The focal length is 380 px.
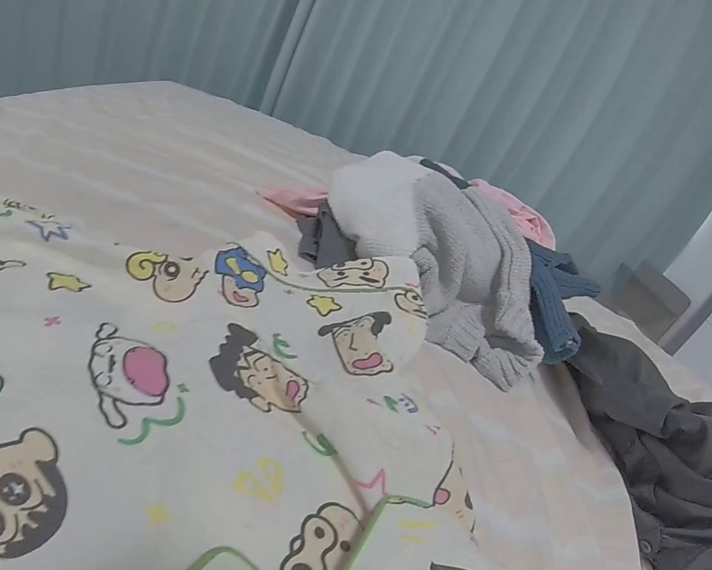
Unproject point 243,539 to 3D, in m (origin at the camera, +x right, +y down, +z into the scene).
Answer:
(-0.034, 0.083, 0.104)

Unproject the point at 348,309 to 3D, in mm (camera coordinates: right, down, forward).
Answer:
(-4, 16, 258)

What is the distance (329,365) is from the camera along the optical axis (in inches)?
7.58

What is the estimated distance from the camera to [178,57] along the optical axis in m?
1.21

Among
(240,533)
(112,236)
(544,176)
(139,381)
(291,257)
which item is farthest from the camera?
(544,176)

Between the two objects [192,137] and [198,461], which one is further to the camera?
[192,137]

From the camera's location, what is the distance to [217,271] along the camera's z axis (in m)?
0.22

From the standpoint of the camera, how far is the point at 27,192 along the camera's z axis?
0.23m

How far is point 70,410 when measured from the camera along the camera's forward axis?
10.4cm

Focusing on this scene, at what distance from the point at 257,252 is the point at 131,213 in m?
0.11

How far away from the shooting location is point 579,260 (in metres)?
1.59

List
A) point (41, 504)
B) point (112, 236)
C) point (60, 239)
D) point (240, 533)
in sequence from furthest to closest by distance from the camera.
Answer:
point (112, 236) > point (60, 239) > point (240, 533) > point (41, 504)

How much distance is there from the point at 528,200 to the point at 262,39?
106.5 cm

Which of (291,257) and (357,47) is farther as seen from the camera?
(357,47)

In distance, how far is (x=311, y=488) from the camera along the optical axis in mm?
141

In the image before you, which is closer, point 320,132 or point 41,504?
point 41,504

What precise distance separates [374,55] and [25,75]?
1340 mm

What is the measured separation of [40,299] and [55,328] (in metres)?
0.03

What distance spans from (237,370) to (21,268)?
12.9 cm

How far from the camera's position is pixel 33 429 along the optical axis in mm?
90

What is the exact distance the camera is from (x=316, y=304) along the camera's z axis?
0.831 ft

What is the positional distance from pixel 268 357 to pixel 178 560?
0.12 meters

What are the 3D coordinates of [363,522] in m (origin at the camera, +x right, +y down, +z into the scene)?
(0.008, 0.092, 0.136)
